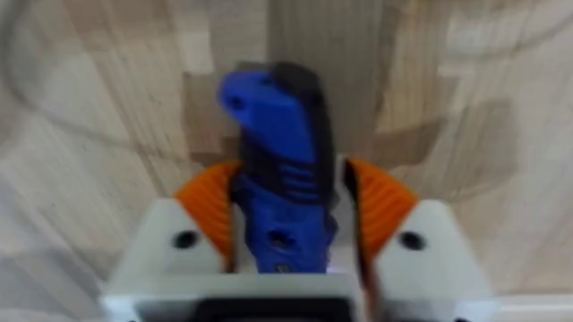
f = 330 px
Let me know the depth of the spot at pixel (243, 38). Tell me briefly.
The camera sees the spot at pixel (243, 38) at a depth of 0.152 metres.
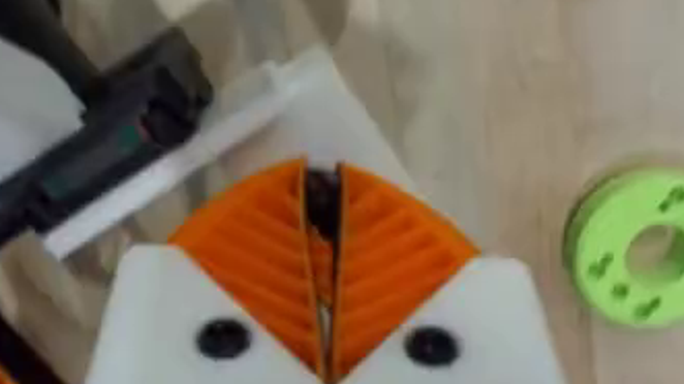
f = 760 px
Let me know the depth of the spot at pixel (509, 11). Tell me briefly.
The camera sees the spot at pixel (509, 11) at a depth of 0.375 metres.
